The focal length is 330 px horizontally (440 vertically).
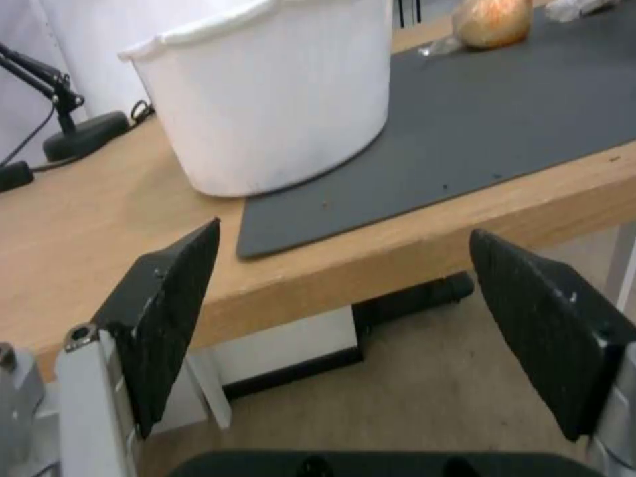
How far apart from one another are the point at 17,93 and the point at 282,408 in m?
0.953

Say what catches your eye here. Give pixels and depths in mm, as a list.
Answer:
- bowl (271, 91): 206 mm

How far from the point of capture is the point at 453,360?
41.89 inches

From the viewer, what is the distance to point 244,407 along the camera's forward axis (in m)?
1.153

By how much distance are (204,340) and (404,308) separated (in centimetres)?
111.7

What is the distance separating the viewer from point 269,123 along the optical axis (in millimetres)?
216

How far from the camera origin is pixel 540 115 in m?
0.234

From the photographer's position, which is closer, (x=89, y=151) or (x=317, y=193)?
(x=317, y=193)

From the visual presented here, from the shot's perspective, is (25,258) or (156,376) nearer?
(156,376)

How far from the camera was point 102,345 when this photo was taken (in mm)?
73

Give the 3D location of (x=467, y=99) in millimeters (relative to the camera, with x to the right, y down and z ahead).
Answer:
(134, -94, 290)

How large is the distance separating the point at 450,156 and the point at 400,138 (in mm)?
49

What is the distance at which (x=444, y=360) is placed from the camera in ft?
3.517

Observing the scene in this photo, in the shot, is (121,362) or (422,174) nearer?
(121,362)

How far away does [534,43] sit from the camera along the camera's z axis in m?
0.367

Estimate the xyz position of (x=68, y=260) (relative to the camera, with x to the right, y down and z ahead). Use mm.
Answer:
(-199, 13, 259)

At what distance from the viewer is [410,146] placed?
0.248 m

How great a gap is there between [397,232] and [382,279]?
0.021m
